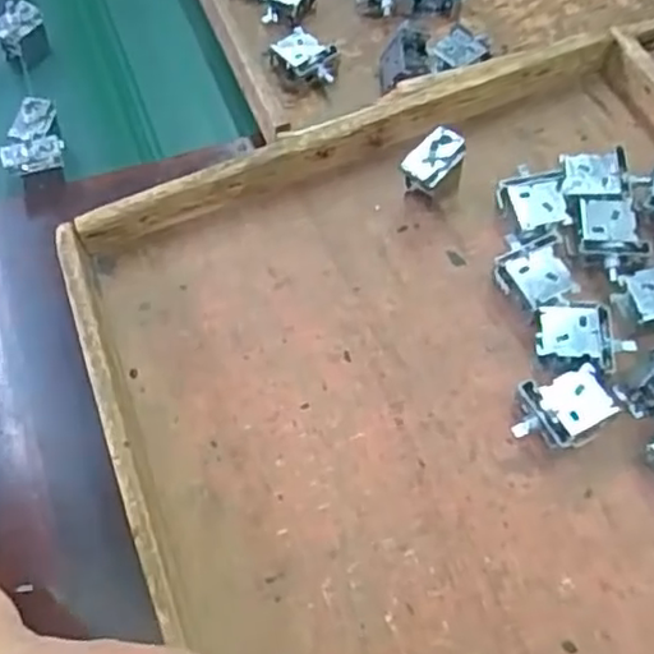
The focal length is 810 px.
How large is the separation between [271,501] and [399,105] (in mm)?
265

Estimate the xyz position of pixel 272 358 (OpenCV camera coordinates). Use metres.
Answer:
(-0.033, 0.019, 0.482)

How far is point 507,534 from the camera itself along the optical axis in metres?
0.43

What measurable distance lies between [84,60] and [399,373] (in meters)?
0.45

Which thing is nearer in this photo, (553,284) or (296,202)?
(553,284)

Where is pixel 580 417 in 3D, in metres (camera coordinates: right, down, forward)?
(0.130, 0.047, 0.430)

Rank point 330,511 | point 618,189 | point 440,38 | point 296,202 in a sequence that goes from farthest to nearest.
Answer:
point 440,38 → point 296,202 → point 618,189 → point 330,511

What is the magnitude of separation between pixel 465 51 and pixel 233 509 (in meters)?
0.37

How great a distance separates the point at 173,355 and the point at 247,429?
0.07 m

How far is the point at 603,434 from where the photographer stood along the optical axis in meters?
0.44

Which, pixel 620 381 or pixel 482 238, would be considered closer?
pixel 620 381

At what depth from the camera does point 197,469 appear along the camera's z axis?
17.92 inches

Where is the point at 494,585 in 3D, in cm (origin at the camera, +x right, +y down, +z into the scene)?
(8.4, 13.0, 41.6)

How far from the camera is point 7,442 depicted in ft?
1.56

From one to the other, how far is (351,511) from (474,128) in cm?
26.5

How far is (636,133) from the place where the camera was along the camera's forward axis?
21.29 inches

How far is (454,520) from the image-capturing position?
43.2 cm

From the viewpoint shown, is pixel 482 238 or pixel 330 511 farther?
pixel 482 238

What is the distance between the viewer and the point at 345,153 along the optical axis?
53.3 centimetres

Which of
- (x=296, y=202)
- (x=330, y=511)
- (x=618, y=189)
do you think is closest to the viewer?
(x=330, y=511)

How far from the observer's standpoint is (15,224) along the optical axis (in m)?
0.56

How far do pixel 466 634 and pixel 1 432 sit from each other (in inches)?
11.27

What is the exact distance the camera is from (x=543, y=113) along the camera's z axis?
21.44 inches
